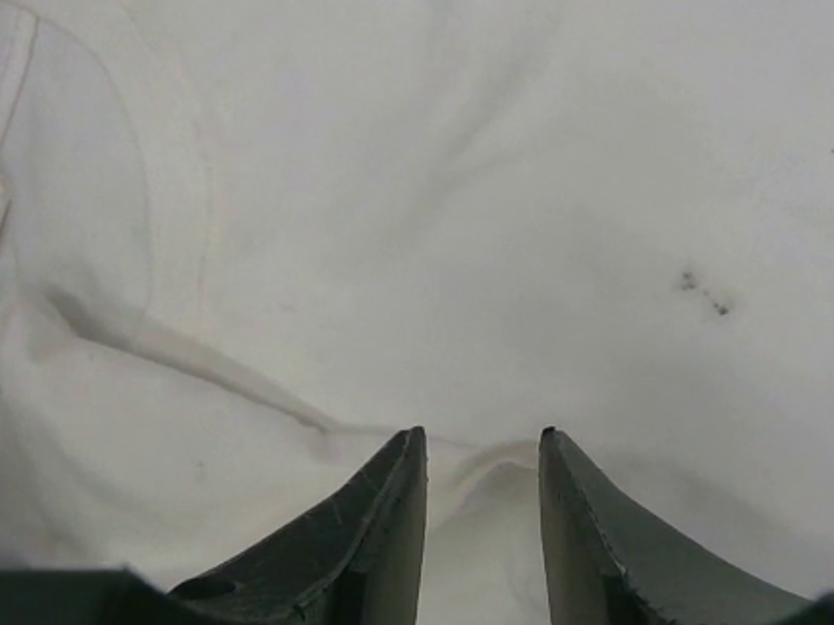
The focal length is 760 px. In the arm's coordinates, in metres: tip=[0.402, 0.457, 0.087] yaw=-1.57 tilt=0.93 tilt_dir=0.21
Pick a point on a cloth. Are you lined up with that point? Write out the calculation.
Cloth: at (688, 176)
Going straight down, the gripper lands at: (548, 425)
Gap right in the image ≈ 0.039 m
Gap up in the image ≈ 0.067 m
Image right, in the arm's axes = (cos(yaw), sin(yaw)) = (cos(-1.57), sin(-1.57)) = (0.001, -1.000)
Image up, in the arm's axes = (-sin(yaw), cos(yaw)) = (1.000, 0.001)
Move = gap right × image right + gap up × image up = 0.039 × (0.001, -1.000) + 0.067 × (1.000, 0.001) = (0.067, -0.039) m
Target = tip + move = (0.402, 0.457) + (0.067, -0.039) = (0.469, 0.418) m
Distance to move = √(0.067² + (-0.039)²) = 0.078 m
Lined up (within 0.02 m)? 0.078 ≥ 0.02, so no
